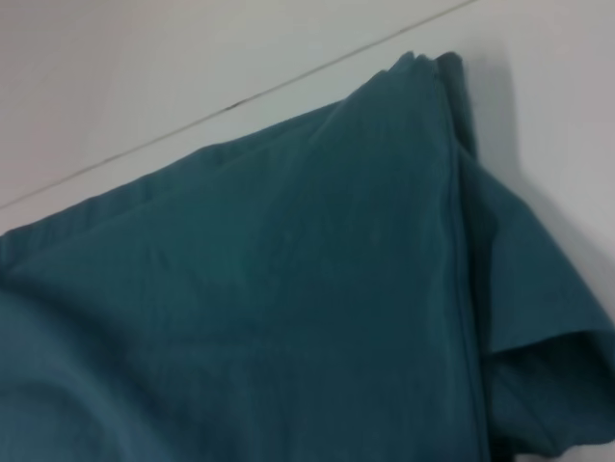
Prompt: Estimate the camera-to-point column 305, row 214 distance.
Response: 28.3 cm

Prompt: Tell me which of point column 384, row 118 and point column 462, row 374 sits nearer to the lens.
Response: point column 462, row 374

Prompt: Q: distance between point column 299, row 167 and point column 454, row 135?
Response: 8.2 cm

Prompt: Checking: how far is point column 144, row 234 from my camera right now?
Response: 34.4 cm

